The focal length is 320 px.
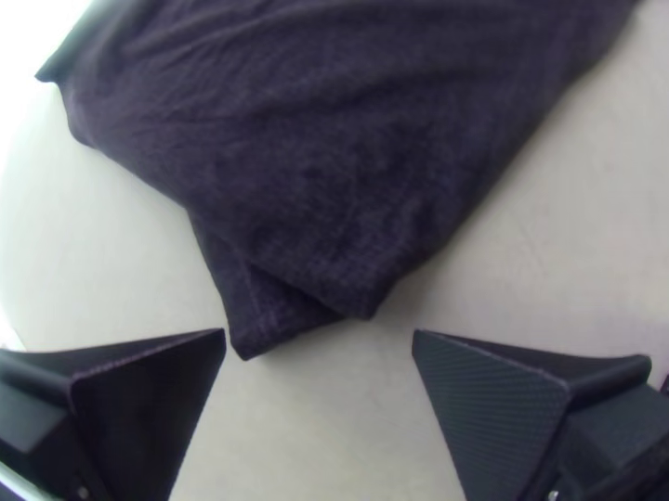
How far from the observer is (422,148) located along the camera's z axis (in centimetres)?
12.7

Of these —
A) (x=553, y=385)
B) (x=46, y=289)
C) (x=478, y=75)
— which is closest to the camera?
(x=553, y=385)

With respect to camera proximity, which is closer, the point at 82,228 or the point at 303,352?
the point at 303,352

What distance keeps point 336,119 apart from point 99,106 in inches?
7.12

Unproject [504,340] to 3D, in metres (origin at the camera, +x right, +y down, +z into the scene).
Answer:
(0.071, 0.037, 0.117)

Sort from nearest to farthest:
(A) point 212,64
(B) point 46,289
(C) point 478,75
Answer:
(C) point 478,75 → (A) point 212,64 → (B) point 46,289

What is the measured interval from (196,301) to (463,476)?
14.0cm

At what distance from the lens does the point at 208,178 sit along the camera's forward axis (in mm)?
144

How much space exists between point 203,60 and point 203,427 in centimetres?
21.4

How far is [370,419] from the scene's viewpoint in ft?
0.422

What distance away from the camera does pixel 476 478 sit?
0.063 metres

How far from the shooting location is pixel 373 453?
127 millimetres

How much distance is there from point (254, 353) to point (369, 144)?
0.338 feet

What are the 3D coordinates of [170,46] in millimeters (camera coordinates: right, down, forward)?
(-108, -139, 163)

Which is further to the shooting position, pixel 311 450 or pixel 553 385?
pixel 311 450

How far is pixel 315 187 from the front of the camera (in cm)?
13.5

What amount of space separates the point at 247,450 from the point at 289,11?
0.243 metres

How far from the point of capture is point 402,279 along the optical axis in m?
0.128

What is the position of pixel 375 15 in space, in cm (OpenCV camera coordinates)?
(2.3, -12.1, 13.2)

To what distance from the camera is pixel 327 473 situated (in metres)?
0.132

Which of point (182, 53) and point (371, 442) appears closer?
point (371, 442)

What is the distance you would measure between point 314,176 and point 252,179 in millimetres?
29

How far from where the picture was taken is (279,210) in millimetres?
135
